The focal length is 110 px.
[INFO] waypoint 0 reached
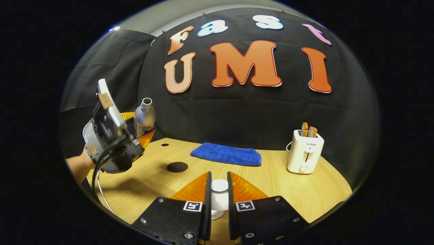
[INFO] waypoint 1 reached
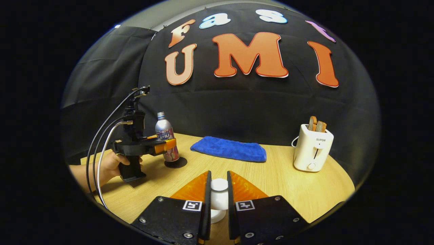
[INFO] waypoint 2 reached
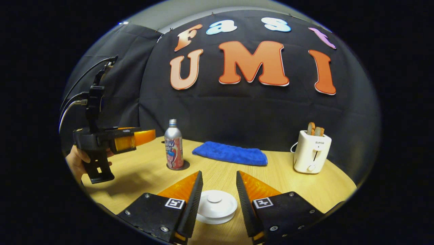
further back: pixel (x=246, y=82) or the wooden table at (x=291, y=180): pixel (x=246, y=82)
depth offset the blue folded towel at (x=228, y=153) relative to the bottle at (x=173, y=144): 168 millimeters
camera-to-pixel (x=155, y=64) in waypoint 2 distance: 752 millimeters
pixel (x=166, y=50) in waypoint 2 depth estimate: 690 millimeters
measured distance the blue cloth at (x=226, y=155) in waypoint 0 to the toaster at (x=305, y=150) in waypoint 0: 371 millimeters
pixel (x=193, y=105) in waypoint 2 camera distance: 671 millimeters
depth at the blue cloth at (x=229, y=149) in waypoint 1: 504 millimeters
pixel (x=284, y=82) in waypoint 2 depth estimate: 427 millimeters
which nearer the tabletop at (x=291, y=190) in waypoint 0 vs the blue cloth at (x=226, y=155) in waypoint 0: the tabletop
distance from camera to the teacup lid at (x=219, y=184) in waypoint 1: 118 millimeters
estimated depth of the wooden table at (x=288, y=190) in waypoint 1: 211 millimeters
